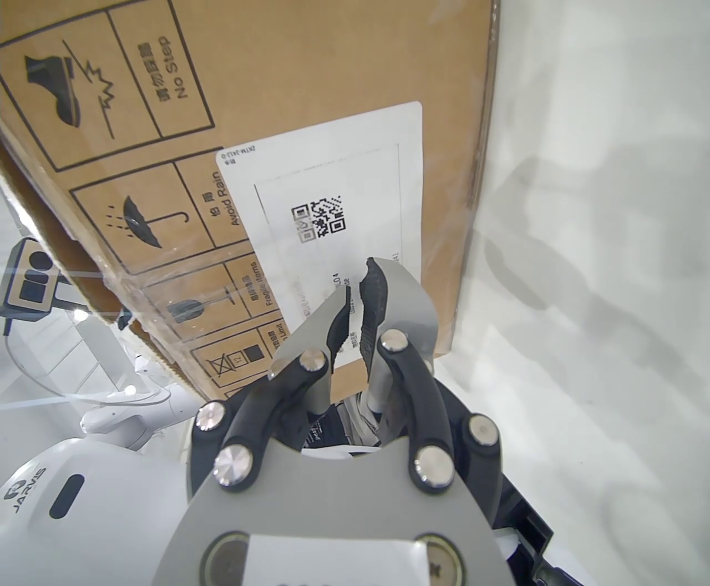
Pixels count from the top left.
From the viewpoint of this photo, the white label located at (343, 182) is 10 cm away.
Of the two, the spot at (473, 291) and the spot at (270, 124), the farther is the spot at (473, 291).
Comparing the spot at (586, 350) with the spot at (65, 428), the object at greater depth is the spot at (65, 428).
The spot at (237, 15) has a depth from the camera of 6 cm.
The spot at (536, 192) lies at roughly 10 cm from the camera.
The spot at (270, 127) sits 8 cm from the camera.
